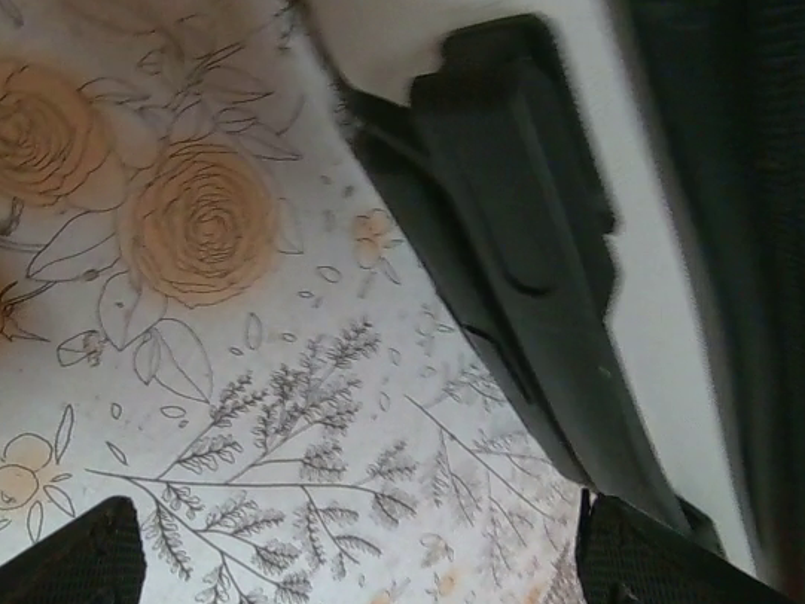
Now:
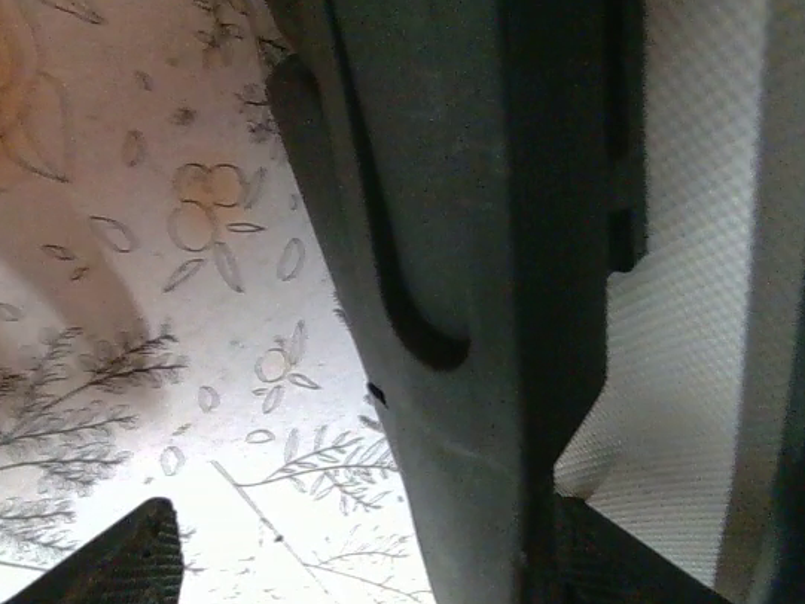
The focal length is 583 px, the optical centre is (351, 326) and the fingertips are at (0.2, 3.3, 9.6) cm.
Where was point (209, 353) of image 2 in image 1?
[389, 327]
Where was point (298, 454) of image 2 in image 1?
[452, 378]
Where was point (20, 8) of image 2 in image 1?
[263, 167]
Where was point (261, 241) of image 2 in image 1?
[403, 249]
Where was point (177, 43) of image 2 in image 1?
[336, 151]
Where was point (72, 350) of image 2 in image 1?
[322, 348]
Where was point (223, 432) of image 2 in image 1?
[408, 375]
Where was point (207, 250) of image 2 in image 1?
[376, 265]
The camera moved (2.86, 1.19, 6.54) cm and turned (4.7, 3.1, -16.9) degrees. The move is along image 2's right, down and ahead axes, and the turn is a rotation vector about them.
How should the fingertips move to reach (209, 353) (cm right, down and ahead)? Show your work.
Same point in image 1: (389, 327)
Lens distortion: small
Corrected for the turn = (389, 327) rotated by (-4.7, -3.1, 16.9) degrees = (349, 381)
Disparity in x = 349 − 209 = 140 px
Pixels from centre = 349 − 351 = -2 px
Depth = (focal length × move right − pixels from centre × move ahead) / disparity = (583 × 2.86 − (-2) × 6.54) / 140 = (1667.38 − (-13.08)) / 140 = 1680.46 / 140 = 12.0 cm
Right of the camera = (x − centre x) × depth / focal length = (209 − 351) × 12.0 / 583 = -2.9 cm
Down from the camera = (y − centre y) × depth / focal length = (353 − 326) × 12.0 / 583 = 0.6 cm
From the fingertips = (right, down, depth) − fingertips = (-2.9, 0.6, 12.0) − (0.2, 3.3, 9.6) = (-3.1, -2.7, 2.4) cm
Between the fingers? no
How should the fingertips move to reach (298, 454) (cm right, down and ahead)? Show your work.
Same point in image 1: (452, 378)
Lens distortion: small
Corrected for the turn = (452, 378) rotated by (-4.7, -3.1, 16.9) degrees = (395, 448)
Disparity in x = 395 − 298 = 97 px
Pixels from centre = 395 − 351 = 44 px
Depth = (focal length × move right − pixels from centre × move ahead) / disparity = (583 × 2.86 − 44 × 6.54) / 97 = (1667.38 − 287.76) / 97 = 1379.62 / 97 = 14.2 cm
Right of the camera = (x − centre x) × depth / focal length = (298 − 351) × 14.2 / 583 = -1.3 cm
Down from the camera = (y − centre y) × depth / focal length = (454 − 326) × 14.2 / 583 = 3.1 cm
From the fingertips = (right, down, depth) − fingertips = (-1.3, 3.1, 14.2) − (0.2, 3.3, 9.6) = (-1.5, -0.2, 4.6) cm
Between the fingers? no
